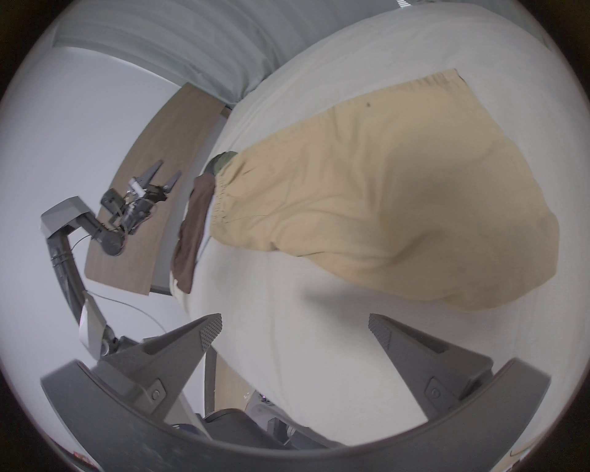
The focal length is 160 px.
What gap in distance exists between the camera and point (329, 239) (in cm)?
15.4

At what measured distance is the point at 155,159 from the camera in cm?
70.1

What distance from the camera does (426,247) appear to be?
107 mm

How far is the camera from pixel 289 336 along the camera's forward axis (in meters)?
0.168

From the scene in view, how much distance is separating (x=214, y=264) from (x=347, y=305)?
1.080 feet

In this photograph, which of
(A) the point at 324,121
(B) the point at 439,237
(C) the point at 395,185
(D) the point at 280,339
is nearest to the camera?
(B) the point at 439,237

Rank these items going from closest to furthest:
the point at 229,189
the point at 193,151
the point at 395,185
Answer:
1. the point at 395,185
2. the point at 229,189
3. the point at 193,151

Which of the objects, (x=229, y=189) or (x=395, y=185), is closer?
(x=395, y=185)

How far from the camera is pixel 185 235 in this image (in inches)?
19.76

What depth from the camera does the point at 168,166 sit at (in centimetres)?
76.3

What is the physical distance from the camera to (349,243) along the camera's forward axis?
143mm

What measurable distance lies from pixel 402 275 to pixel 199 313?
451mm

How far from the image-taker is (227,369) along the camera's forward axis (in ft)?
2.802

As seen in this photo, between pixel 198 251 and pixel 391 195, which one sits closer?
pixel 391 195

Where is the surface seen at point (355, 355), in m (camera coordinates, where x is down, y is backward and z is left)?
(0.106, -0.117, -0.055)

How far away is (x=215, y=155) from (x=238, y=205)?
683 millimetres

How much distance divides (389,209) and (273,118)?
43.5 centimetres

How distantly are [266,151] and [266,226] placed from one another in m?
0.168

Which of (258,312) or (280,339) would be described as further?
(258,312)

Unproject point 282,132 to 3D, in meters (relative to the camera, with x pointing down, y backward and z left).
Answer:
(-0.182, -0.251, 0.022)

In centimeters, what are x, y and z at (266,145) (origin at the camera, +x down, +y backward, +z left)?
(-17.1, -27.3, 5.3)

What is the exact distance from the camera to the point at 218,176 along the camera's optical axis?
337 millimetres

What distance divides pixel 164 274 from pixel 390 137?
3.571ft
